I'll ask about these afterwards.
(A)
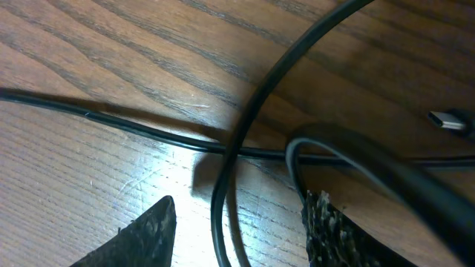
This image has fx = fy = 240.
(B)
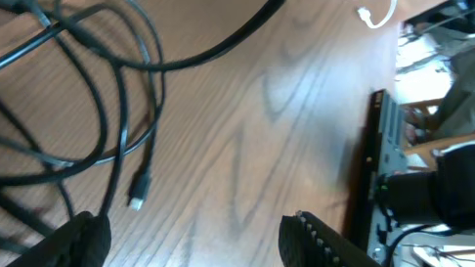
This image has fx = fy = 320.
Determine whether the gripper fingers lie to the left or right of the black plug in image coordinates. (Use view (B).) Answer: right
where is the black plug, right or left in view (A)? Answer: right
